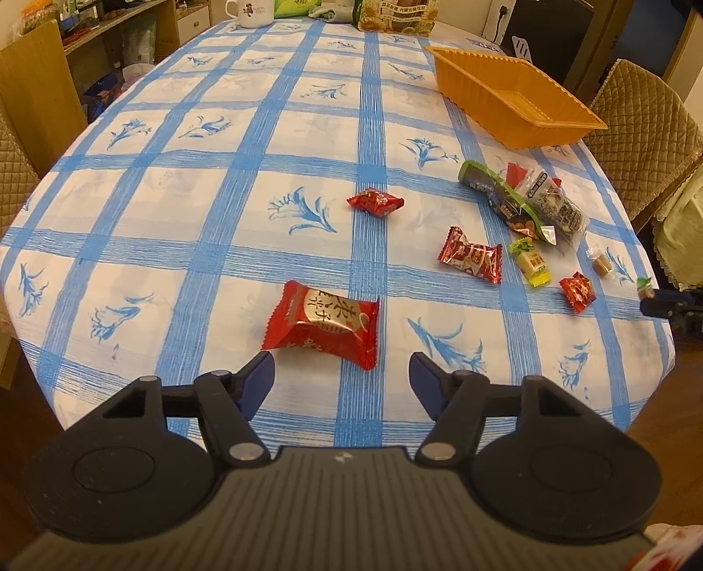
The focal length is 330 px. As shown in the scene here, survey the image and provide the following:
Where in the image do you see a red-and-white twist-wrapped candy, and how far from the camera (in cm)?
[472, 255], 24.2 cm

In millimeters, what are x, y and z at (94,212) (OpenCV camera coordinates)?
(-239, -63, 244)

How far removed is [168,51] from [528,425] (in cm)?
152.0

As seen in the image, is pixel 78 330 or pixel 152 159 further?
pixel 152 159

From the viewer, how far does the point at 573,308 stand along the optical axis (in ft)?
0.81

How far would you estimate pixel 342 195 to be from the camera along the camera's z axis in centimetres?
28.1

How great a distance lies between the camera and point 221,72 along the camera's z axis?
405 mm

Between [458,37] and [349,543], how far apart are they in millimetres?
996

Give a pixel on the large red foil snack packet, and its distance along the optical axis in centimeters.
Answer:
(322, 324), 18.3 centimeters

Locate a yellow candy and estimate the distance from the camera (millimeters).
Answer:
[533, 263], 252 millimeters

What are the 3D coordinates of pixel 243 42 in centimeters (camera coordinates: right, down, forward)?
(-19.1, -45.0, 48.8)

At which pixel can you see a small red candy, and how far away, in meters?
[375,203], 0.255 meters

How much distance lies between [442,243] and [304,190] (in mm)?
127

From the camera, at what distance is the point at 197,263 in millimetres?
228

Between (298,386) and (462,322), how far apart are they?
12.4 centimetres

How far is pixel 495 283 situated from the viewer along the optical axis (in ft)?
0.82

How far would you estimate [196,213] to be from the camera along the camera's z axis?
253mm

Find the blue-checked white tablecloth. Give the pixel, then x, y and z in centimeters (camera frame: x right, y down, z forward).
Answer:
(219,184), at (-11.1, -8.4, 27.4)

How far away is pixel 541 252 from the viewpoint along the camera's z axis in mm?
276

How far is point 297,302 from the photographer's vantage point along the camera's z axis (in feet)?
0.64

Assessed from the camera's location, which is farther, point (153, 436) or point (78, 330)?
point (78, 330)

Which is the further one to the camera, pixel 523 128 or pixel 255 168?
pixel 523 128
